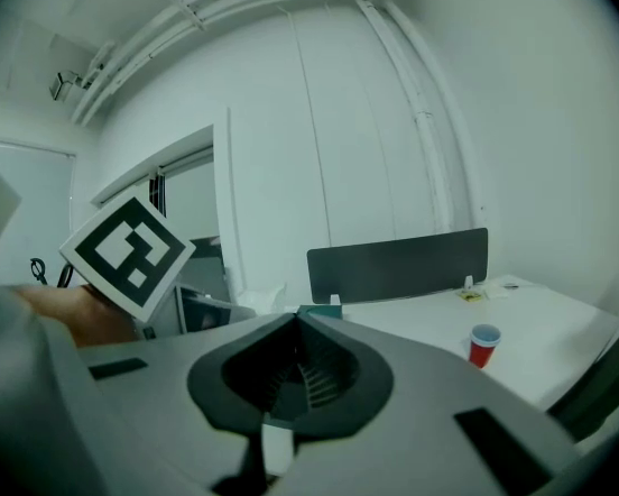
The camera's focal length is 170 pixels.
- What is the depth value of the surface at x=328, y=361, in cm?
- 7.8 cm
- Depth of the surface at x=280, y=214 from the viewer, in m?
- 0.786 m
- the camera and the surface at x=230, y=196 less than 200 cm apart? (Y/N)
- Y
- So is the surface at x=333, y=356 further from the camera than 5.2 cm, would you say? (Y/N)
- Y
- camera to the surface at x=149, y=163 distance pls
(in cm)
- 91.4 cm
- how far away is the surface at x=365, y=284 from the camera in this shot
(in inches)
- 26.2 in
